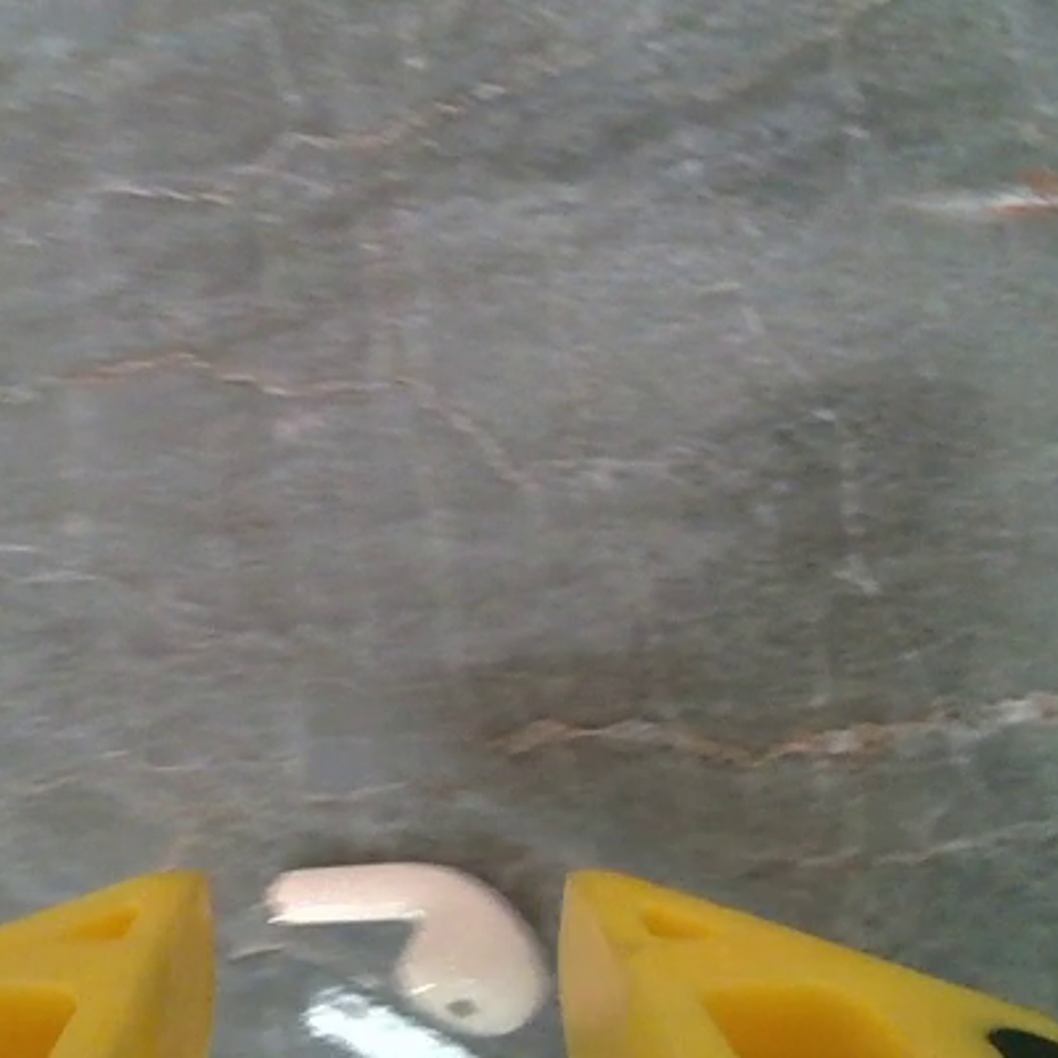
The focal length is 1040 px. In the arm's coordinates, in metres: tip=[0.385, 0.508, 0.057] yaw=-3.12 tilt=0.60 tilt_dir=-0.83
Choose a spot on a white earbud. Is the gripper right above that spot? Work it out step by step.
White earbud: at (466, 940)
Going straight down, the gripper lands at: (488, 831)
Gap right in the picture ≈ 0.000 m
Gap up in the picture ≈ -0.011 m
Picture right, in the arm's axes = (cos(yaw), sin(yaw)) = (cos(-3.12), sin(-3.12)) = (-1.000, -0.022)
Picture up, in the arm's axes = (-sin(yaw), cos(yaw)) = (0.022, -1.000)
Move = gap right · picture right + gap up · picture up = 0.000 · (-1.000, -0.022) + (-0.011) · (0.022, -1.000) = (0.000, 0.011) m
Goal = tip + move = (0.385, 0.508) + (0.000, 0.011) = (0.385, 0.519) m
Length of the move = √(0.000² + 0.011²) = 0.011 m
Lined up (within 0.02 m)? 0.011 < 0.02, so yes
